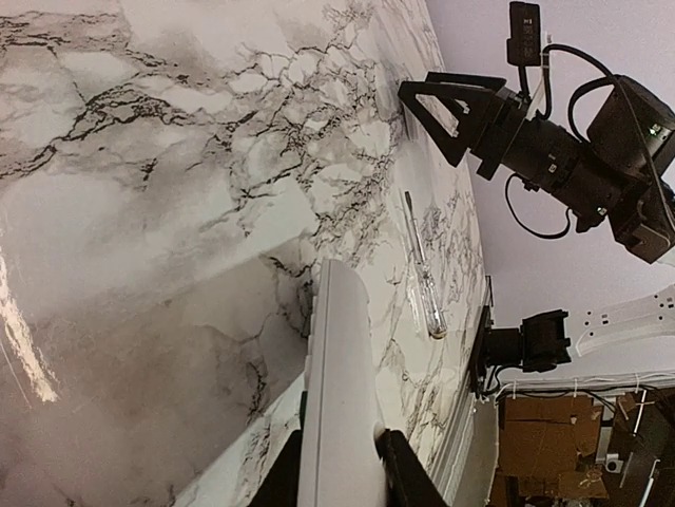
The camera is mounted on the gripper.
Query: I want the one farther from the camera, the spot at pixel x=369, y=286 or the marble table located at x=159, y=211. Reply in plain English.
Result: Out of the spot at pixel x=369, y=286 and the marble table located at x=159, y=211, the one further from the camera is the spot at pixel x=369, y=286.
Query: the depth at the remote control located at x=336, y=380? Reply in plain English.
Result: In camera coordinates, the remote control located at x=336, y=380 has a depth of 8.6 cm.
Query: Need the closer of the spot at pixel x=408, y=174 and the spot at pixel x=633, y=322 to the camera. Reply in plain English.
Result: Of the spot at pixel x=633, y=322 and the spot at pixel x=408, y=174, the one nearer the lens is the spot at pixel x=408, y=174.
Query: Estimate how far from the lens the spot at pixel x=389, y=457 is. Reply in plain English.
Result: Along the camera's viewing axis, the spot at pixel x=389, y=457 is 7.6 cm out.
